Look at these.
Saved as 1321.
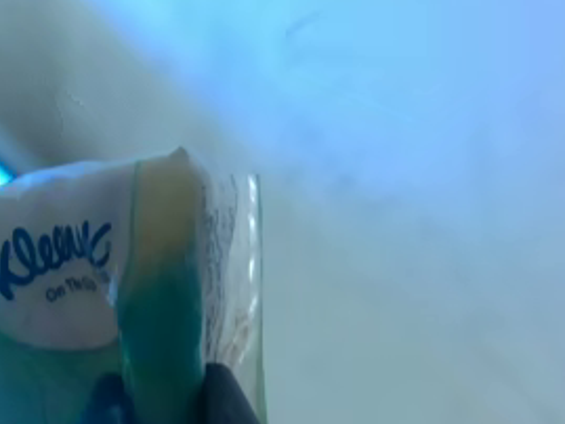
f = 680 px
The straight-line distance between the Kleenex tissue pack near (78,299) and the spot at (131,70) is 5 in.
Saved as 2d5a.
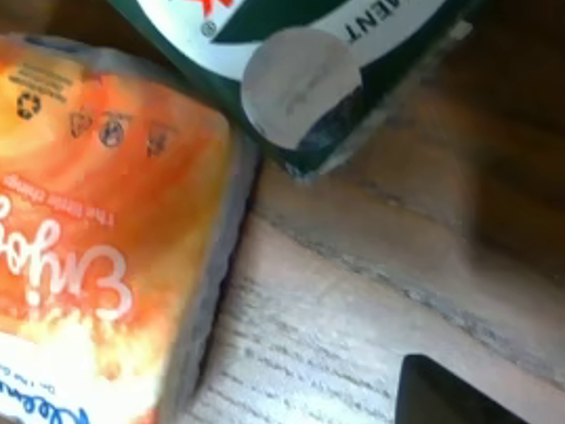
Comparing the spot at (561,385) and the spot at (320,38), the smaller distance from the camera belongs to the spot at (320,38).
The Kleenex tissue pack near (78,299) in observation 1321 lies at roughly 4 in from the camera.
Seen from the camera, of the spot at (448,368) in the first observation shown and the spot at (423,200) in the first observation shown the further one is the spot at (448,368) in the first observation shown.
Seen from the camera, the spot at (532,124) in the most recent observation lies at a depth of 5 in.
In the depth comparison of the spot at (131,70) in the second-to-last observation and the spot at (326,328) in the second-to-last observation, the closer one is the spot at (131,70) in the second-to-last observation.
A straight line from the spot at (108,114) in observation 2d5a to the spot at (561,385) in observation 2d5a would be 3 in long.
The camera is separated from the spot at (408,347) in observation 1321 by 11 in.
